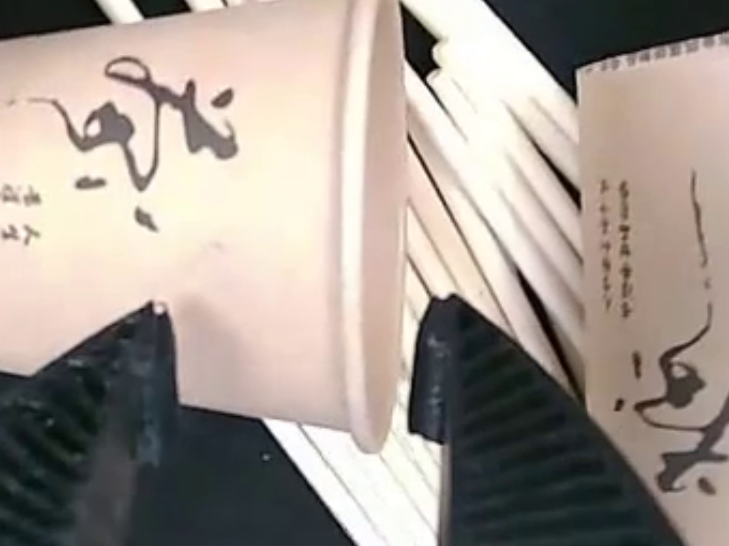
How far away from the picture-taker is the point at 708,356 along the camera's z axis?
0.531ft

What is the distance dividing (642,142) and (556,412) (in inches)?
2.58

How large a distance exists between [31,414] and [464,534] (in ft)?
0.157

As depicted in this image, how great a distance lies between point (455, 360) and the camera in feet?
0.408

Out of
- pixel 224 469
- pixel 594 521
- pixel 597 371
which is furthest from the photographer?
pixel 224 469

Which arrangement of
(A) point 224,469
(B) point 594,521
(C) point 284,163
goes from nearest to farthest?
1. (B) point 594,521
2. (C) point 284,163
3. (A) point 224,469

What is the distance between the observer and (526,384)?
0.119 meters

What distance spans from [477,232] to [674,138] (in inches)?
2.26

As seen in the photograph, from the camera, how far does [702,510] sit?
166 mm

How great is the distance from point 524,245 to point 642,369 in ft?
0.166

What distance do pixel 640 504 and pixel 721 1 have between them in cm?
13.1

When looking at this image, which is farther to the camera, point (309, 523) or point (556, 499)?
point (309, 523)

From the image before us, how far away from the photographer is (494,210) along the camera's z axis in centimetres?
20.8

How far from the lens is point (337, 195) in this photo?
0.129 meters

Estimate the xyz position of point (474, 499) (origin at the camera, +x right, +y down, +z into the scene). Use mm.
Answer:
(11, 23, 101)

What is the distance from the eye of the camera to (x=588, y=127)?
172 millimetres

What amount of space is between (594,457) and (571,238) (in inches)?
4.47

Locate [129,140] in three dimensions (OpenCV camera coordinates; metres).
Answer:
(-0.034, -0.019, 0.138)

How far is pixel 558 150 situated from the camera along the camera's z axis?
0.207 m

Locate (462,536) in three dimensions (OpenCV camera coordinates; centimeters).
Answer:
(0.9, 2.5, 9.7)

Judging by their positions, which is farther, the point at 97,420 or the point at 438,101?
the point at 438,101

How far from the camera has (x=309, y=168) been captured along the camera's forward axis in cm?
13.0
